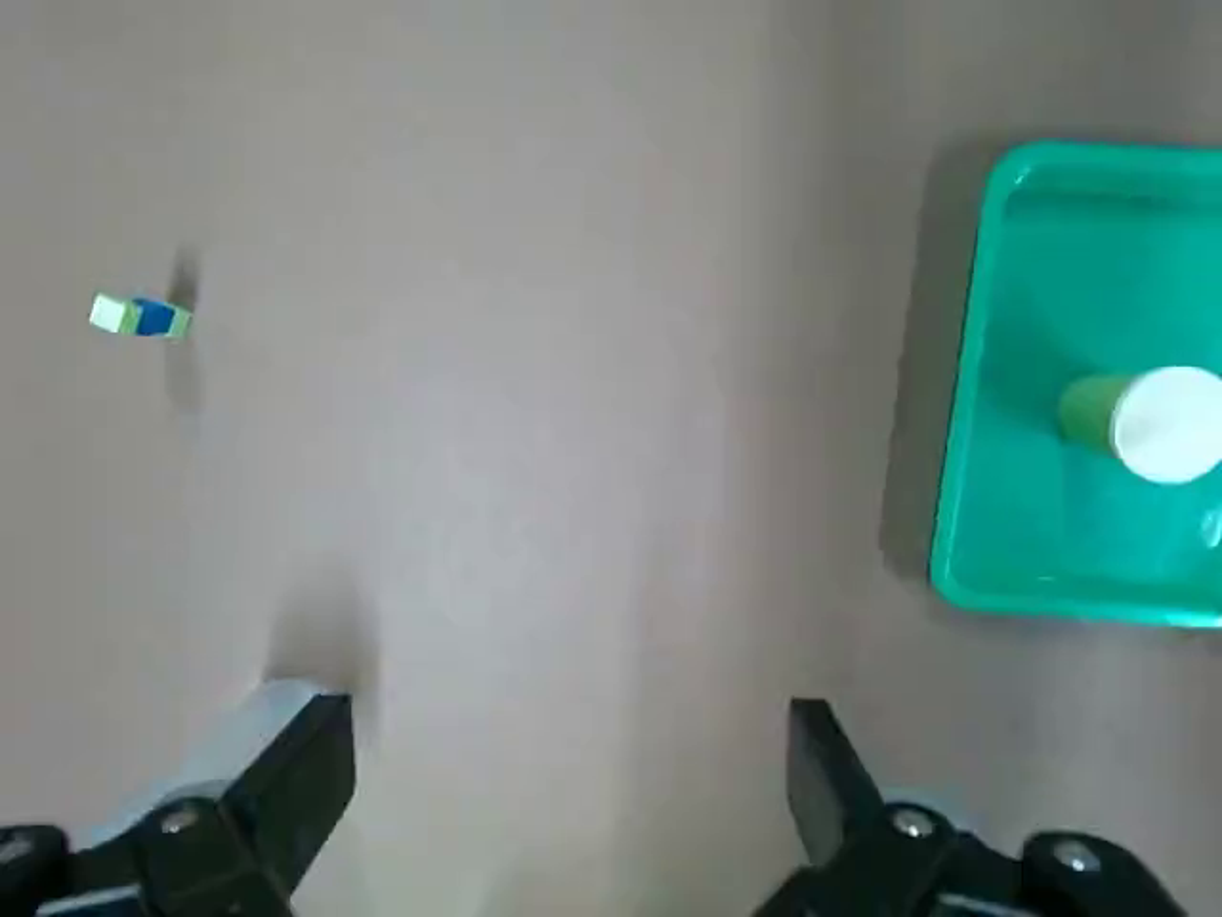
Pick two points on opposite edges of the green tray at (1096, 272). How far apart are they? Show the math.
Physical span: about 31.8 cm
Opposite edges: (1074, 614), (1099, 143)
Span in the image = sqrt((1099 - 1074)^2 + (614 - 143)^2) = 472 px
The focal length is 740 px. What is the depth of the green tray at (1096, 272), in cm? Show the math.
Distance = focal length * physical span / span in the image = 740 * 31.8 / 472 = 49.9 cm
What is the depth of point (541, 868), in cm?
60.9
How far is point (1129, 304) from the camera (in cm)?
51.4
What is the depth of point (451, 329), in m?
0.562
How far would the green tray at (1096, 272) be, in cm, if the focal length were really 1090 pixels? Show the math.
Distance = focal length * physical span / span in the image = 1090 * 31.8 / 472 = 73.4 cm
